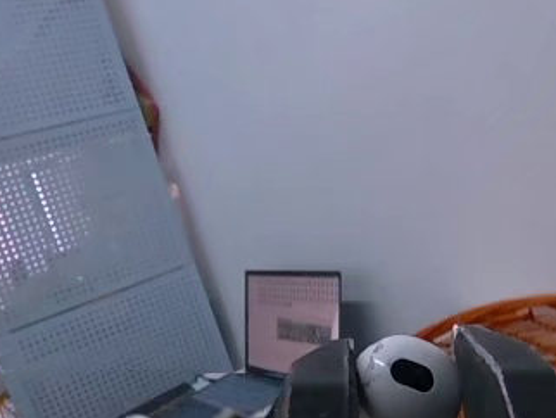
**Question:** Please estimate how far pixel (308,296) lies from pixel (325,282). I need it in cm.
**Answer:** 5.3 centimeters.

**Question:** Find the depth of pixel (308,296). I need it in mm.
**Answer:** 1113 millimeters.

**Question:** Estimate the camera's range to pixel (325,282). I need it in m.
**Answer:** 1.075 meters.

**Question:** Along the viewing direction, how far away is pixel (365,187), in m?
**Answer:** 0.988 meters.

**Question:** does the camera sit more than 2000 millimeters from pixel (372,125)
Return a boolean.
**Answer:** False

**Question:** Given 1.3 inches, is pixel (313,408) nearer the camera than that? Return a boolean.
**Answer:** False

